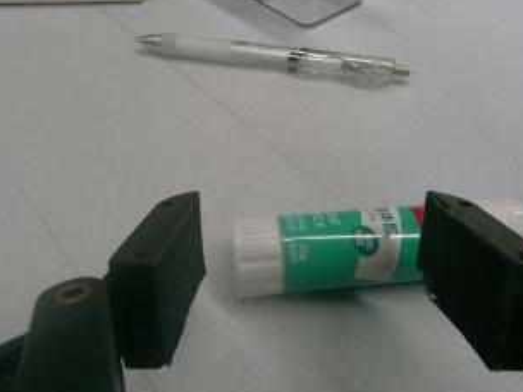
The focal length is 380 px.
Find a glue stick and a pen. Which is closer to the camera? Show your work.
Glue stick: pixel (362, 248), depth ~ 11.4 cm
Pen: pixel (276, 57), depth ~ 19.9 cm
Depths: 11.4 < 19.9
Answer: glue stick
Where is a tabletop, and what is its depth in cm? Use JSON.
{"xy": [43, 121], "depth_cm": 17.4}
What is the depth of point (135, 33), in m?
0.22
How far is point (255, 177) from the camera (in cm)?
15.9
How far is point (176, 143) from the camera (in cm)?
16.9
